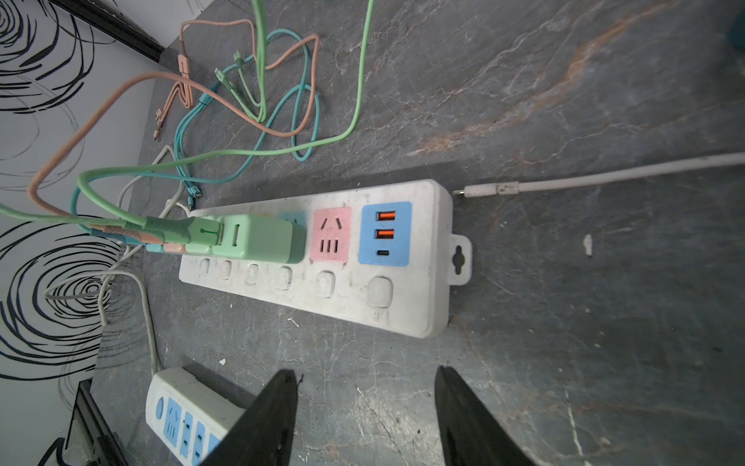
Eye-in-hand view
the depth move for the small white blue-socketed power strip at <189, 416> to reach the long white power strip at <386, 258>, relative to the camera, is closer
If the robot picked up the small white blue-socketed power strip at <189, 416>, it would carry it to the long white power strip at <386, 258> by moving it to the right in the frame.
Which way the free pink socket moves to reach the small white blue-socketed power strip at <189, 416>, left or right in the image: left.
